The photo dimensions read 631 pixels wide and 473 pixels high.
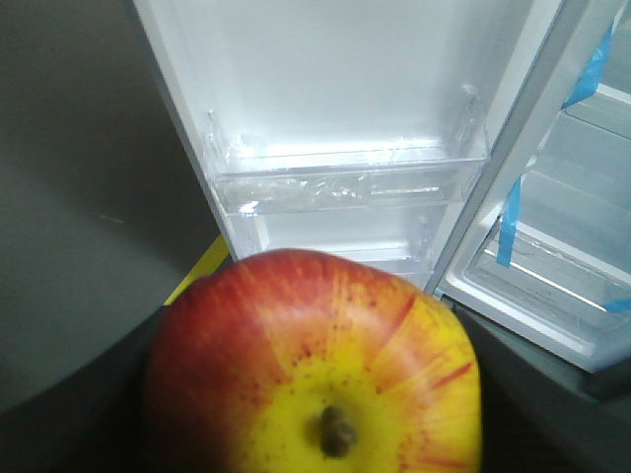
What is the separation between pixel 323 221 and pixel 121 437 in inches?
26.42

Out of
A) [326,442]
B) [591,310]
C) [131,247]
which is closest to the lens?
[326,442]

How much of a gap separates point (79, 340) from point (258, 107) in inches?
36.38

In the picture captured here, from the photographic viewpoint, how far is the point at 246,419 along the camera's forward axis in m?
0.084

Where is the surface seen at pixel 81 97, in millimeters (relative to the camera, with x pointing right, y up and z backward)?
(-758, 414, -1594)

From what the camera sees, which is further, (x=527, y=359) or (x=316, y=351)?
(x=527, y=359)

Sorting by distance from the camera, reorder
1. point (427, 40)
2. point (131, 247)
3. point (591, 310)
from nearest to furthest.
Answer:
1. point (427, 40)
2. point (591, 310)
3. point (131, 247)

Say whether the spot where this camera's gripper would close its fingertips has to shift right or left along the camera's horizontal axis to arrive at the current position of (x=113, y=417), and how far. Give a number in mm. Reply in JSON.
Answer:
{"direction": "left", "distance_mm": 29}

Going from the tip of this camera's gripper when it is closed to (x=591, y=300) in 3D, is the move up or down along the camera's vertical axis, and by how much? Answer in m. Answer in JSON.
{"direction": "down", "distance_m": 0.111}

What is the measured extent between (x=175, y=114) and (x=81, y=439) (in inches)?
17.30

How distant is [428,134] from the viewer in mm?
552

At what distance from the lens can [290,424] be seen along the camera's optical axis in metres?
0.085

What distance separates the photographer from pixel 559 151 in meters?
0.940

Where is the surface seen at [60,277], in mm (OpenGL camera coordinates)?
(-649, -136, -1254)

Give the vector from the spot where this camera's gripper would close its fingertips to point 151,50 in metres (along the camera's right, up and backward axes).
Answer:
(-0.130, 0.168, -0.268)

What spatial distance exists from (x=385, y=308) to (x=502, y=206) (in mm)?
789

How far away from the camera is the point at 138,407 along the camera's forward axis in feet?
0.243

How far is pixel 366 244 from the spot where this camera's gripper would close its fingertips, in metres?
0.675

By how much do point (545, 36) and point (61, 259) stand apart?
1234mm

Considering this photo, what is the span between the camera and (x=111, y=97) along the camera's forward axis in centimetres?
159.0

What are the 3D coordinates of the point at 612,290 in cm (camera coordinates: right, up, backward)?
(52.8, -11.7, -87.3)

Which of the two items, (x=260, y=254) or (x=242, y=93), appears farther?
(x=242, y=93)

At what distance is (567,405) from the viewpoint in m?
0.078

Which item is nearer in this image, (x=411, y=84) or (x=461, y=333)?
(x=461, y=333)

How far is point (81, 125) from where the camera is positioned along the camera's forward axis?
151.8cm

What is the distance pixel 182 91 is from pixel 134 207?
98.5 centimetres

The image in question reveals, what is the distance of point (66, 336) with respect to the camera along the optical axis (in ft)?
3.863
